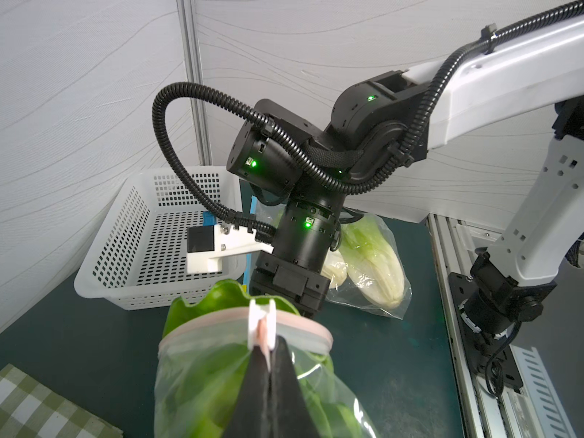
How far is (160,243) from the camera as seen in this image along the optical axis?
550 millimetres

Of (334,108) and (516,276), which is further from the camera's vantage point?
(516,276)

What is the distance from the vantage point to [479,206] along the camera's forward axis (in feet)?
2.258

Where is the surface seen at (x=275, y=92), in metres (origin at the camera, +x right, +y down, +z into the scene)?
(-0.047, -0.326, 0.663)

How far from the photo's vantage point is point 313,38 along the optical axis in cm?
56.7

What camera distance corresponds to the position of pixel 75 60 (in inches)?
15.81

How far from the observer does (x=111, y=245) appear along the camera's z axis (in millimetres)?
442

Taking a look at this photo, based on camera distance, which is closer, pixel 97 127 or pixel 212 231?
pixel 212 231

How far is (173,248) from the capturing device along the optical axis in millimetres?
542

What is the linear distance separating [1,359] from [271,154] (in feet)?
1.726

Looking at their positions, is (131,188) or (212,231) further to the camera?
(131,188)

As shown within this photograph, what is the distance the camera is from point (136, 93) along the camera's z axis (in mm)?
542

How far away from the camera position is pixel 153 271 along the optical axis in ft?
1.608

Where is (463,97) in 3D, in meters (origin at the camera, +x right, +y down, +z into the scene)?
(0.121, -0.082, 0.185)

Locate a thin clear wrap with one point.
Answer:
(354, 303)

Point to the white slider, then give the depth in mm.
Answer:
[261,322], 85 mm

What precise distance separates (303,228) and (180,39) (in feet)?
2.334

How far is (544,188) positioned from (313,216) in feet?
1.058

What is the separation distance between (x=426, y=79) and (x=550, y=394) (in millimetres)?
497
